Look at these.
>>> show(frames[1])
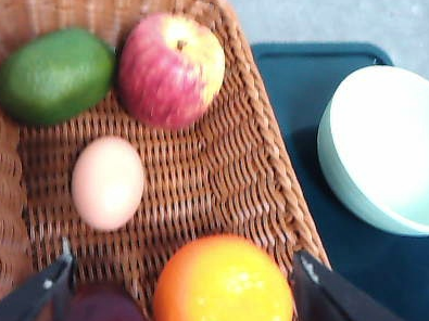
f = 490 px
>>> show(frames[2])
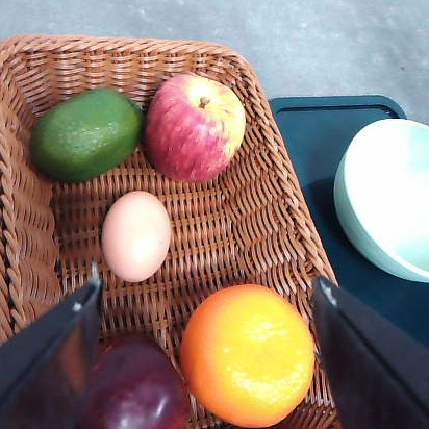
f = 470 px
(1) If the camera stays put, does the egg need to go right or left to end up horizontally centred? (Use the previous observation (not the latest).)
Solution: Right.
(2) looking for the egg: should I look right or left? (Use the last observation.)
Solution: Left.
